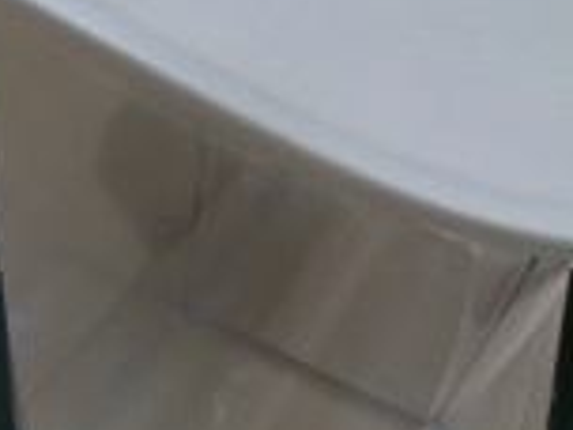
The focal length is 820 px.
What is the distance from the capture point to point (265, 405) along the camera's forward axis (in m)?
0.20

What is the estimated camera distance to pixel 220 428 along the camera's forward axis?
193 mm

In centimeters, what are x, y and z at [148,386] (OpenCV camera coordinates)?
(-3.4, 4.2, 19.8)

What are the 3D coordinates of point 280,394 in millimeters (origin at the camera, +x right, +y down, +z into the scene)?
(-2, 45, 204)

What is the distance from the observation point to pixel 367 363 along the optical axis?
0.715ft

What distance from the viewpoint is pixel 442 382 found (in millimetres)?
218

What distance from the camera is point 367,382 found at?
0.699 ft

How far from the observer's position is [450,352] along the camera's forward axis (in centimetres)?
22.6

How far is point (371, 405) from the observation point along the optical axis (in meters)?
0.21

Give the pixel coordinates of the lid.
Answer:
(424, 5)

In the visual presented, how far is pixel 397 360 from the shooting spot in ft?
0.72
